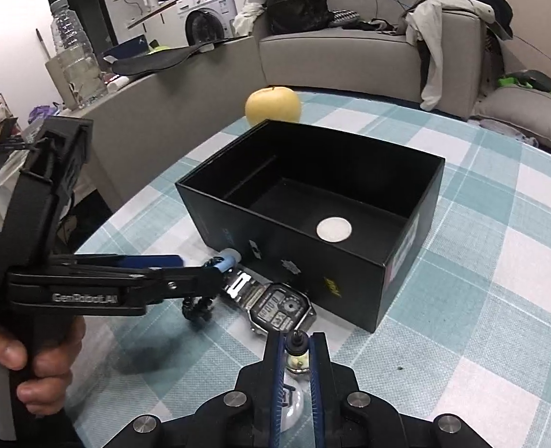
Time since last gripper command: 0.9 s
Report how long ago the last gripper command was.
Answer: 0.9 s
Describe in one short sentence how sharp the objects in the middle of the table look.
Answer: They look fairly clear, though fine details are a little soft.
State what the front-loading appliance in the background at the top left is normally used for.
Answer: washing clothes
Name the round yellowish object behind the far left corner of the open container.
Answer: an apple
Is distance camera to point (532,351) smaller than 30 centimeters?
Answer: Yes
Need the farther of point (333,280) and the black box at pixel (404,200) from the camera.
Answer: The black box at pixel (404,200)
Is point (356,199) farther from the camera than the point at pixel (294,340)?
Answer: Yes
